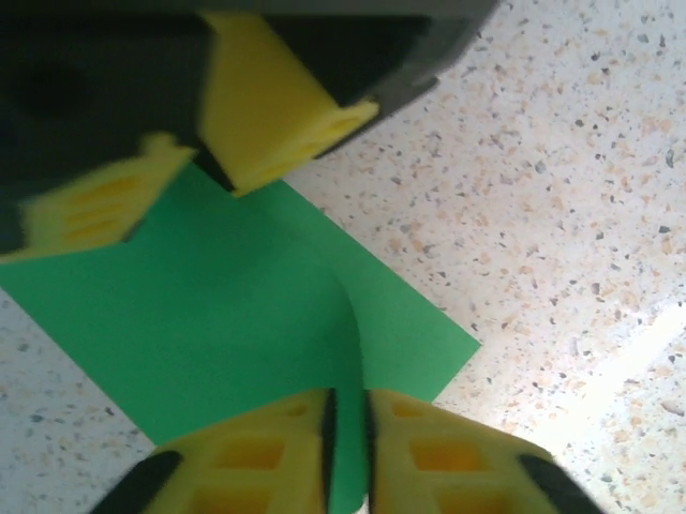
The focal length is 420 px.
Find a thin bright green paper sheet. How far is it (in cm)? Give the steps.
Location: (237, 305)
Edges: (143, 429), (322, 214)
Size in the image = sqrt((322 - 143)^2 + (429 - 214)^2) = 280 px
Actual size ≈ 9.6 cm
Depth = focal length * actual size / size in the image = 420 * 9.6 / 280 = 14.4 cm
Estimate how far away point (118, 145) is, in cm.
4.4
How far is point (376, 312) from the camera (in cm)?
13.2
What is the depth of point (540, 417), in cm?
12.6
